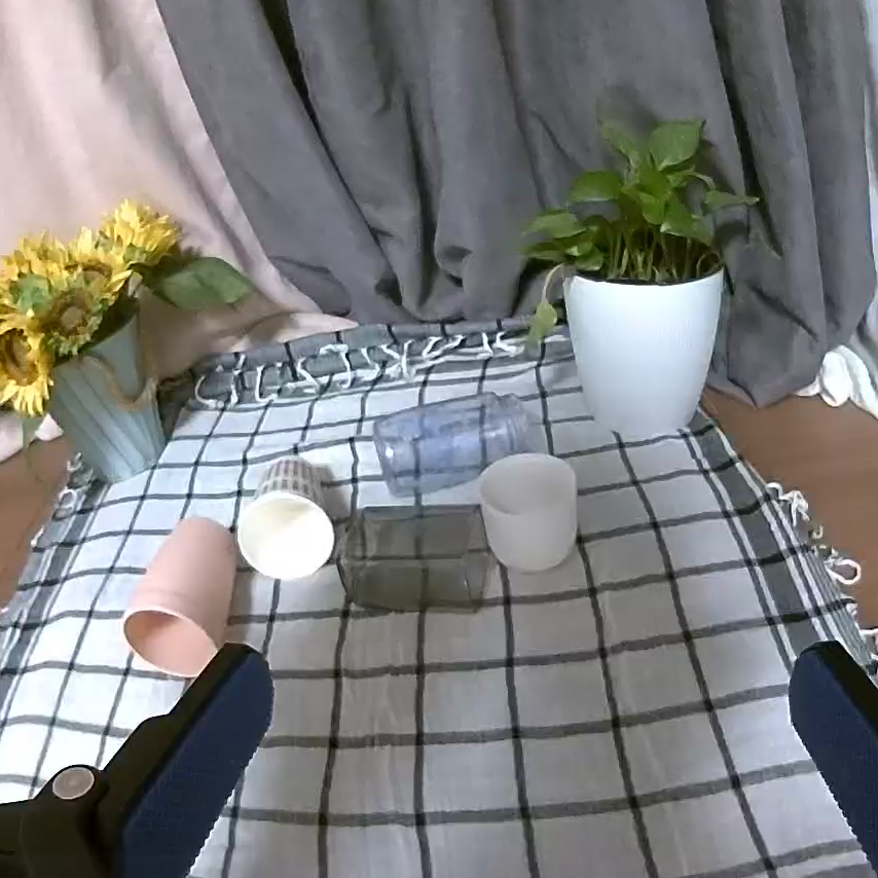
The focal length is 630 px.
the white cup at pixel (528, 511) width across = 6.4 cm
farther from viewpoint the pink cup at pixel (179, 598) vs the striped paper cup at pixel (287, 521) = the striped paper cup
the white cup at pixel (528, 511) distance from lens = 41.9 cm
